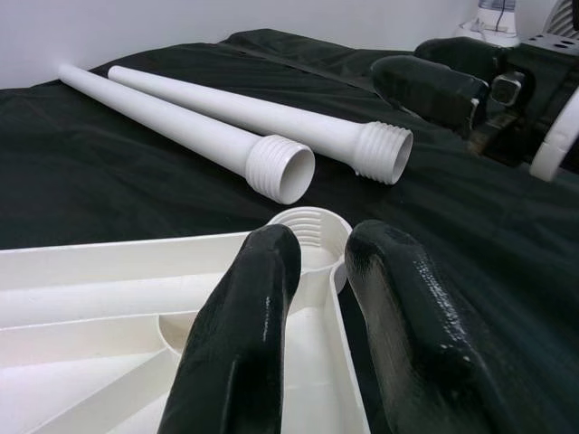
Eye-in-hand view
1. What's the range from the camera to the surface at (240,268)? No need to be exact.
73 millimetres.
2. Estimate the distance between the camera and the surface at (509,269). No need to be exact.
233 millimetres.
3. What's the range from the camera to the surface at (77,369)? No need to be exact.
171 millimetres.
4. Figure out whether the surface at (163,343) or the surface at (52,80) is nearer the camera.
The surface at (163,343).
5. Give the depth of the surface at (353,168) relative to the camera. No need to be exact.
305 millimetres.
